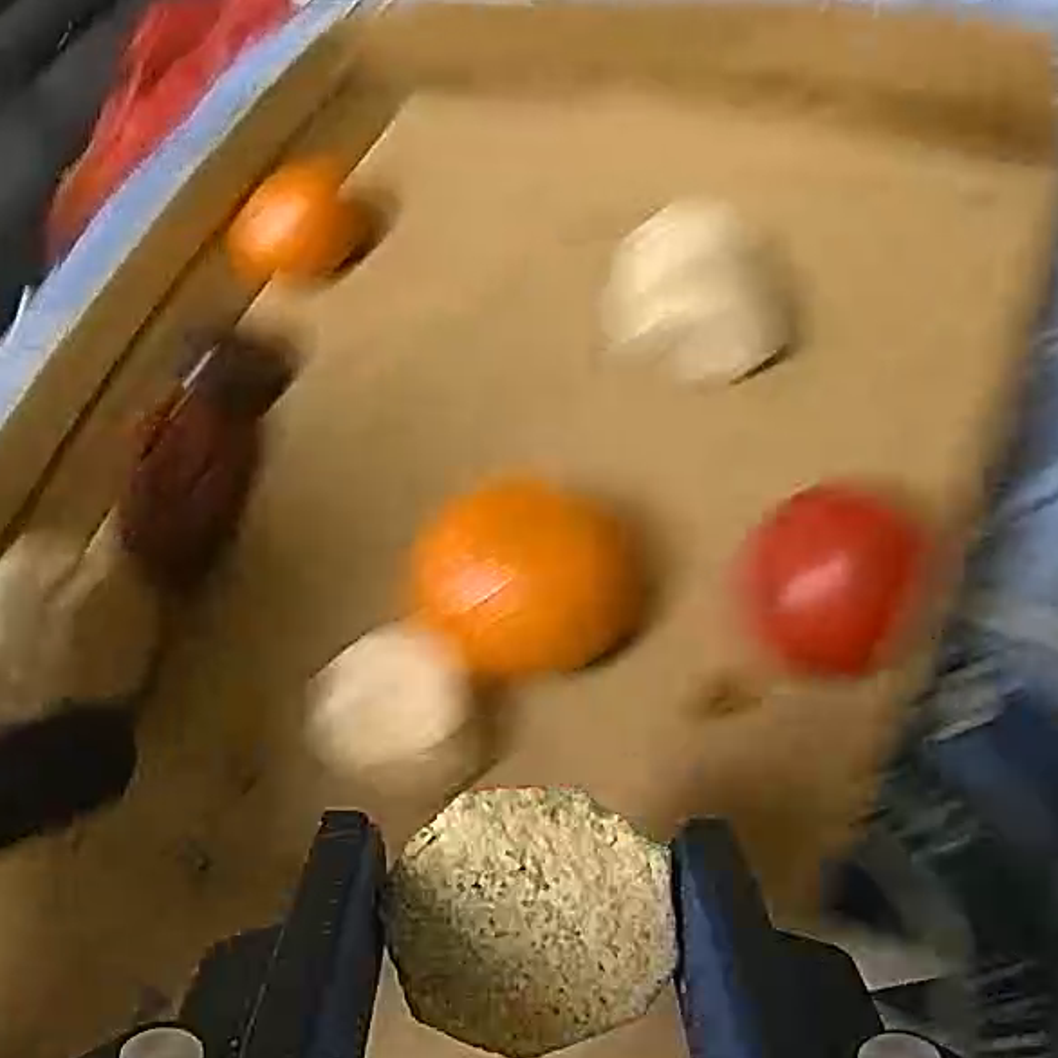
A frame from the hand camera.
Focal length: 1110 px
### If the image were flipped top-to-bottom, would the tomato at (836, 560) lie to the right or left of the orange at (526, 569)? Answer in JSON.
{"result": "right"}

### Starting your eye at the tomato at (836, 560) in the image and moving it to the orange at (526, 569), does your gaze move left or right? Answer in JSON.
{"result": "left"}

